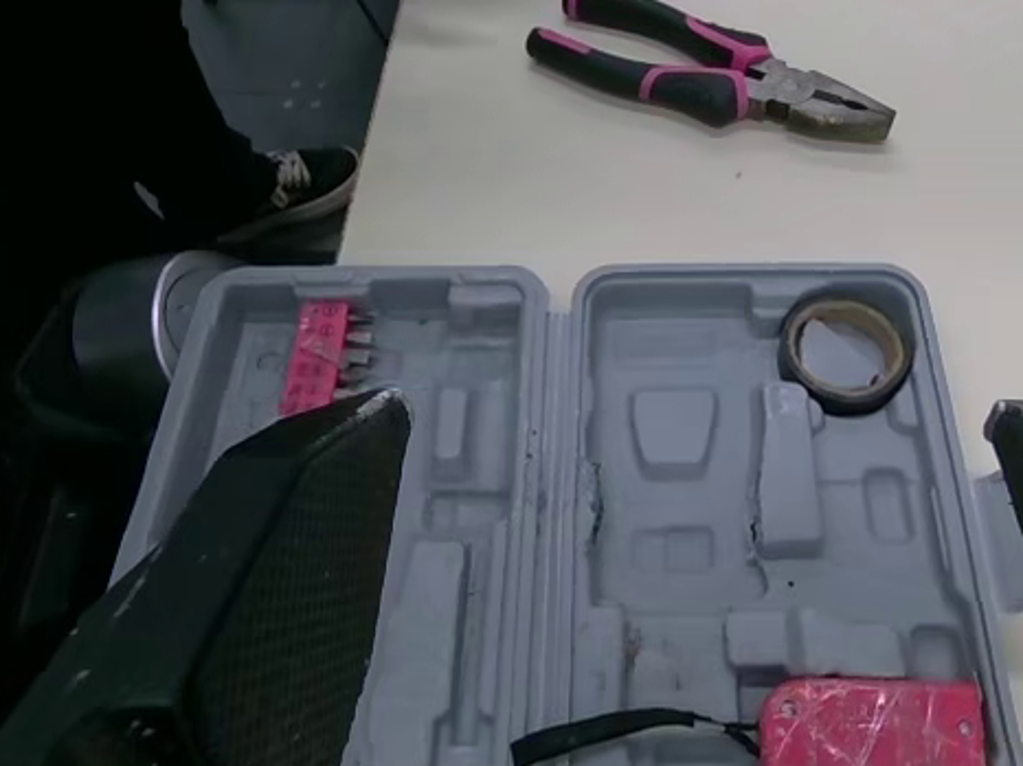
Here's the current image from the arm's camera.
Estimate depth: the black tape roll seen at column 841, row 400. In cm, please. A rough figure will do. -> ~28 cm
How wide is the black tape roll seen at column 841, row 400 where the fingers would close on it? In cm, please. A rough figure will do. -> ~4 cm
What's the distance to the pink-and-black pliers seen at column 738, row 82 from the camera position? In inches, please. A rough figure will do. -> ~14 in
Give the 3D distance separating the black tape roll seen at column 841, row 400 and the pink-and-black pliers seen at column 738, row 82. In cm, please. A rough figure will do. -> ~15 cm
